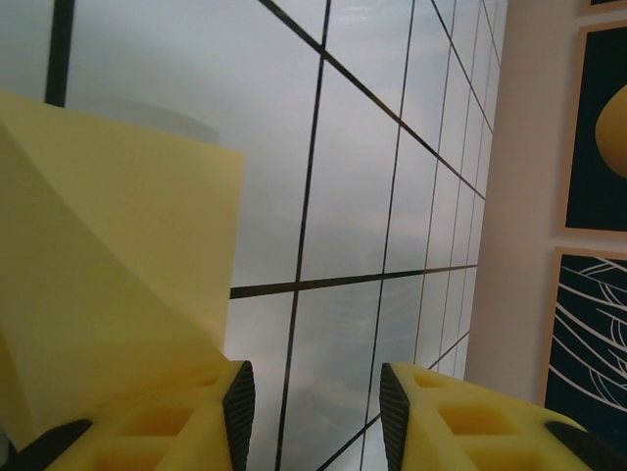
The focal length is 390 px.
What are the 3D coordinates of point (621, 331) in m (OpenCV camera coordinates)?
(0.447, 0.134, 0.553)

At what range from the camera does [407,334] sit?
0.31 metres

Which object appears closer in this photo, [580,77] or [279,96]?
[279,96]

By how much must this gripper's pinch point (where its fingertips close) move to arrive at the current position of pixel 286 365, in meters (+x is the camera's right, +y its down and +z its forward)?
(-0.012, 0.020, 0.071)

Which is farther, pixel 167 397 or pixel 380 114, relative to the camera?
pixel 380 114

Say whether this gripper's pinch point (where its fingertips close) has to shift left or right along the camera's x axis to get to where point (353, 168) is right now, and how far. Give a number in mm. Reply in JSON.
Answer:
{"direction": "right", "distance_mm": 20}

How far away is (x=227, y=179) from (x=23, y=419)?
0.229ft

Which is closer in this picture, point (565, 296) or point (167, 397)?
point (167, 397)

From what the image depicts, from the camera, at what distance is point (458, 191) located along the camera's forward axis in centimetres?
41.7

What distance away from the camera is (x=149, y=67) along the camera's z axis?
0.10 m

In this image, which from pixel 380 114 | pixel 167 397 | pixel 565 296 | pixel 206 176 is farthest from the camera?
pixel 565 296

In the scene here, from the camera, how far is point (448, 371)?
1.541 ft

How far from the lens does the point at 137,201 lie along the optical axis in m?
0.09

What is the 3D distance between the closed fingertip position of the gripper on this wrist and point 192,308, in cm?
3.7

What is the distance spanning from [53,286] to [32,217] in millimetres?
14

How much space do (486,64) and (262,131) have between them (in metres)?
0.46

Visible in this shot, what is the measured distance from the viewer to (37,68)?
77 mm

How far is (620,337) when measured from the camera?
554mm

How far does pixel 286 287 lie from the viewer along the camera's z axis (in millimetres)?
158

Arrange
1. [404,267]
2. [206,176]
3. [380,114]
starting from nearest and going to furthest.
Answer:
[206,176], [380,114], [404,267]

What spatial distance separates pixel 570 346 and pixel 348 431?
513 mm

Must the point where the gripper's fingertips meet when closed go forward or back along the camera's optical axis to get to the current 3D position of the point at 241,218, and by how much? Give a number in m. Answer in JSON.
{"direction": "forward", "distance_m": 0.038}

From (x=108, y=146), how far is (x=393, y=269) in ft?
0.70

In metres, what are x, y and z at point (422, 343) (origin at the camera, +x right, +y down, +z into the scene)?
(0.101, 0.097, 0.353)

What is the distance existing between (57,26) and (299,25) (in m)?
0.09

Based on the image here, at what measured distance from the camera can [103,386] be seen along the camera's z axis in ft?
0.27

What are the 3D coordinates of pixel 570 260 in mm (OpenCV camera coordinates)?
(395, 35, 586)
